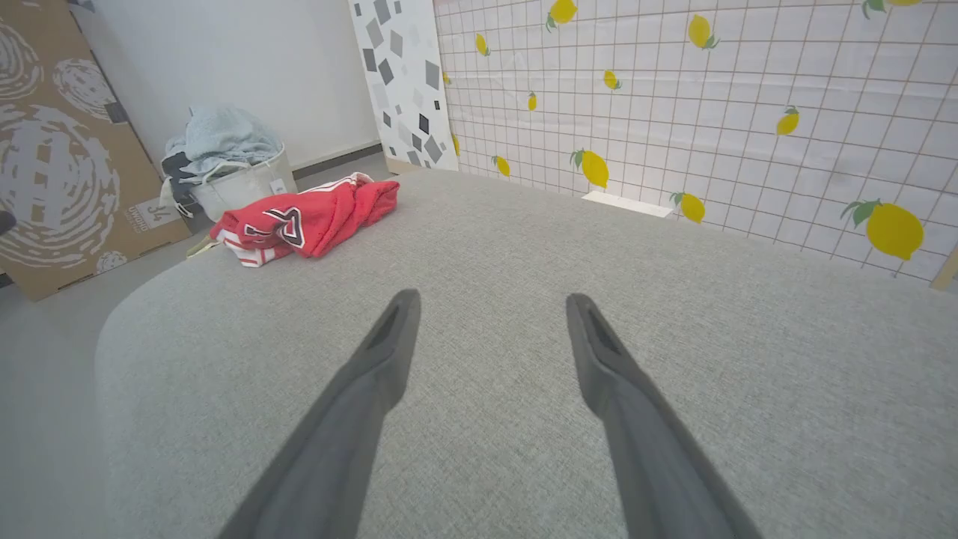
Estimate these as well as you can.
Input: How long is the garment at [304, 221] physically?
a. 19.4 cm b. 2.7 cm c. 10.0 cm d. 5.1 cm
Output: a
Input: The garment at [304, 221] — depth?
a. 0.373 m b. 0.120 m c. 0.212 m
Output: a
